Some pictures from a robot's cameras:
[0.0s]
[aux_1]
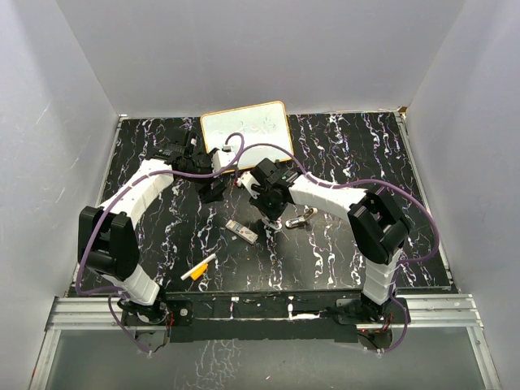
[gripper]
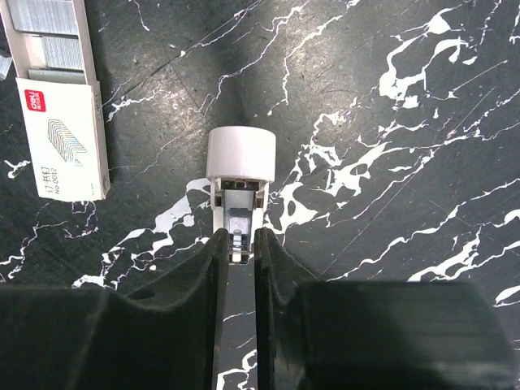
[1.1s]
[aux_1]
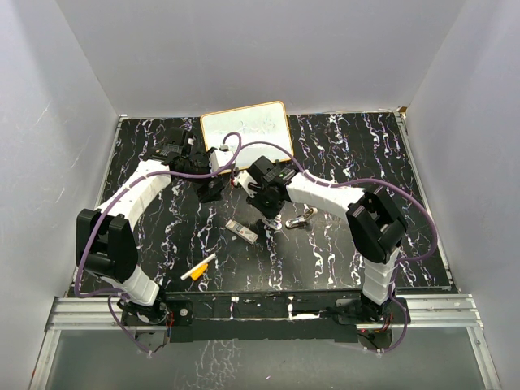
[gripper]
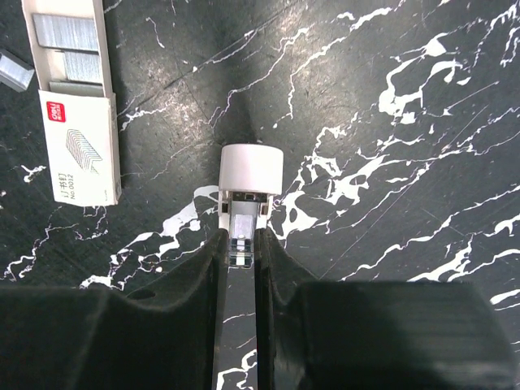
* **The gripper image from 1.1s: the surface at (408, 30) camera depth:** 6 in
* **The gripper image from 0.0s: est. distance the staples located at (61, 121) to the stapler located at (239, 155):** 4 in
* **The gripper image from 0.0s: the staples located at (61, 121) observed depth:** 5 in
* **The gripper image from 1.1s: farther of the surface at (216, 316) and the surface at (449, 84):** the surface at (449, 84)
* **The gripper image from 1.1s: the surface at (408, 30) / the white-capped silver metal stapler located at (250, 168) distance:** 4 in
